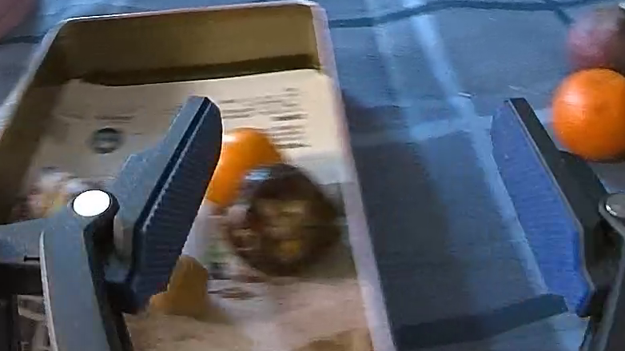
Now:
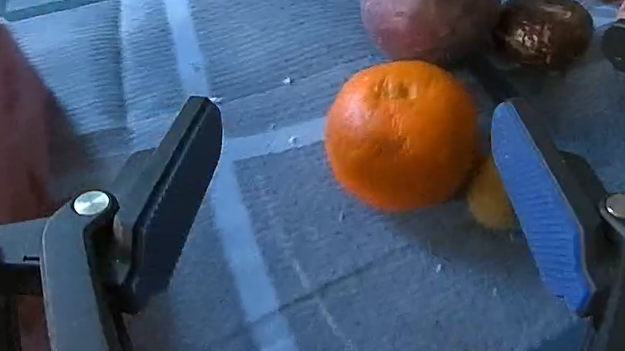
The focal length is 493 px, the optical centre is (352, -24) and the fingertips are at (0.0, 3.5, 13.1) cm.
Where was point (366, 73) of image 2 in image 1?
[579, 73]
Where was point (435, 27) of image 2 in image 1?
[618, 54]
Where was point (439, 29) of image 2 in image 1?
[619, 56]
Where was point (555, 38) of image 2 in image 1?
out of view
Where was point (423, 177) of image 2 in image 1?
[617, 130]
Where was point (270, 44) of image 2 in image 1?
[501, 66]
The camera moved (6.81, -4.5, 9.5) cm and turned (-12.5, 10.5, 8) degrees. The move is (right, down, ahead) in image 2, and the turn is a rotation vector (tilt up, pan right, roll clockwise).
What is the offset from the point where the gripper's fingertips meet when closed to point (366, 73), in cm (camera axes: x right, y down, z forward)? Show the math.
In image 1: (579, 73)
Lens distortion: large, but it has little effect on this depth
Corrected for the turn = (579, 73) rotated by (12.5, -10.5, -8) degrees = (478, -62)
Parallax in y = -62 − 73 = -135 px
Pixels from centre = -62 − (-24) = -38 px
Depth = (focal length × move down − pixels from centre × move ahead) / parallax = (493 × (-4.5) − (-38) × 9.5) / (-135) = (-2218.5 − (-361)) / (-135) = -1857.5 / (-135) = 13.8 cm
Right of the camera = (x − centre x) × depth / focal length = (366 − 352) × 13.8 / 493 = 0.4 cm
Down from the camera = (y − centre y) × depth / focal length = (73 − (-24)) × 13.8 / 493 = 2.7 cm
Offset = (right, down, depth) − fingertips = (0.4, 2.7, 13.8) − (0.0, 3.5, 13.1) = (0.4, -0.8, 0.7) cm
Between the fingers? maybe
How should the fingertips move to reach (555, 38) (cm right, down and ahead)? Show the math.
In image 1: out of view, so can't triangulate
Depth by eye ≈ 16.7 cm
Right of the camera ≈ 7.4 cm
Down from the camera ≈ 2.3 cm
Offset = (right, down, depth) − fingertips = (7.4, 2.3, 16.7) − (0.0, 3.5, 13.1) = (7.4, -1.2, 3.6) cm
Between the fingers? no
